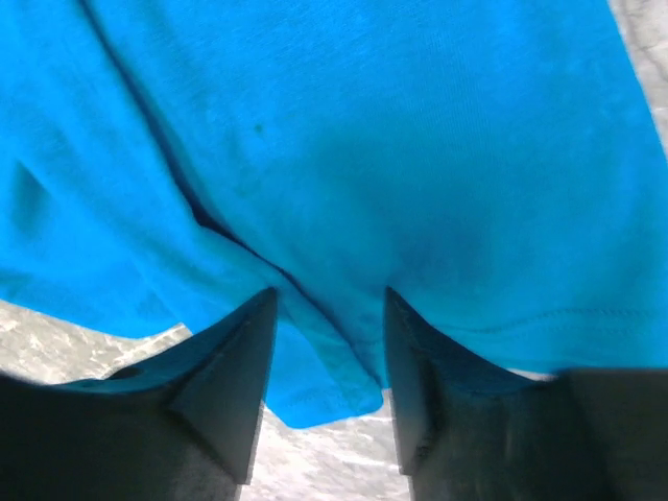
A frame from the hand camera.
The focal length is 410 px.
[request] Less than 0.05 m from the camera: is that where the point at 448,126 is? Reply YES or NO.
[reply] NO
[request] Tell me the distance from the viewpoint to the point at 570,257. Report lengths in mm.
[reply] Roughly 122 mm.
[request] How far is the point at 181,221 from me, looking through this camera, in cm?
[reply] Somewhere near 12.9 cm.
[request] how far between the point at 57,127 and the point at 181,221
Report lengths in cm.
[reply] Just about 4.1 cm.
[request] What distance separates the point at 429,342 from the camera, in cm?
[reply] Roughly 9.4 cm.
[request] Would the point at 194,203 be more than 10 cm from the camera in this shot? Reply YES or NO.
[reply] YES
